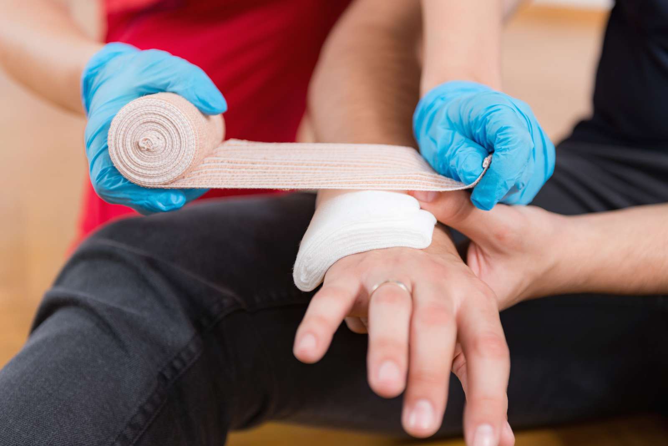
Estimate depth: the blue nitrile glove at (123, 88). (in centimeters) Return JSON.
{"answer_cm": 50.4}
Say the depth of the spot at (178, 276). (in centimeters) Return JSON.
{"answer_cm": 53.5}
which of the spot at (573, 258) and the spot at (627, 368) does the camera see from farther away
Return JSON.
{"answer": "spot at (627, 368)"}
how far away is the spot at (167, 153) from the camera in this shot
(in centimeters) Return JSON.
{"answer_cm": 46.7}
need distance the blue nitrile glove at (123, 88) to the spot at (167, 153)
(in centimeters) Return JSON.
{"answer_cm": 6.5}
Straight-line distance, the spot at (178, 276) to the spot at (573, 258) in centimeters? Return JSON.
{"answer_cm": 24.0}
